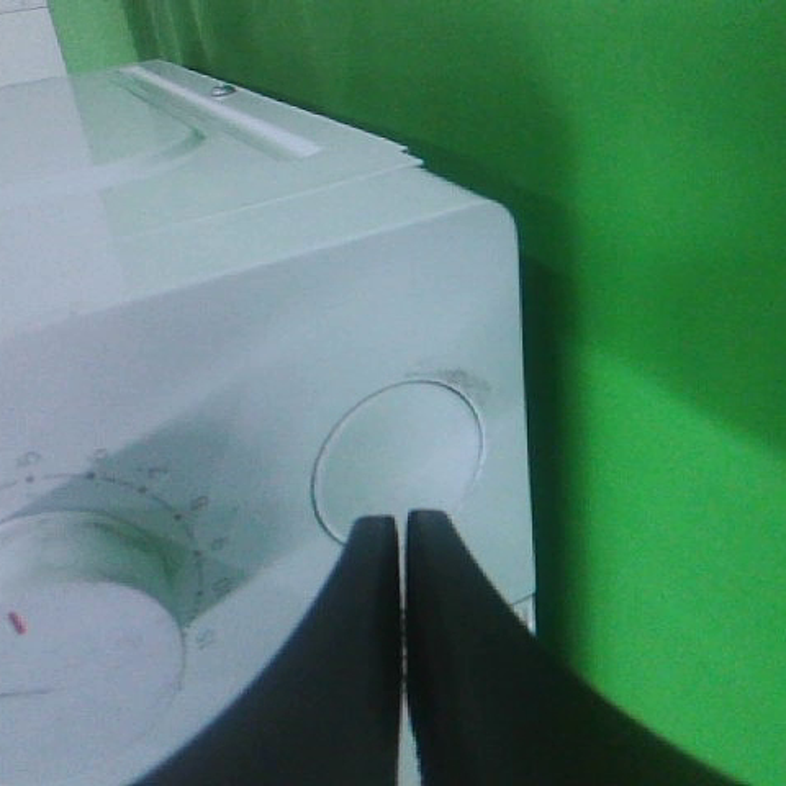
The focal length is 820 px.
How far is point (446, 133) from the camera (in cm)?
19.1
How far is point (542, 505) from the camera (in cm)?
19.2
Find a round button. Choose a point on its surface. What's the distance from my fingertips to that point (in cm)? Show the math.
Where the fingertips would meet: pixel (383, 575), depth: about 12.0 cm
Round button: pixel (400, 442), depth: about 14.8 cm
Ahead = object depth - fingertip depth = 14.8 - 12.0 = 2.8 cm
Right of the fingertips: about 0.3 cm
Down from the fingertips: about -1.7 cm
Distance = sqrt(ahead^2 + right^2 + down^2) = sqrt(2.8^2 + 0.3^2 + (-1.7)^2) = 3.3 cm
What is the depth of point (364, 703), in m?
0.072
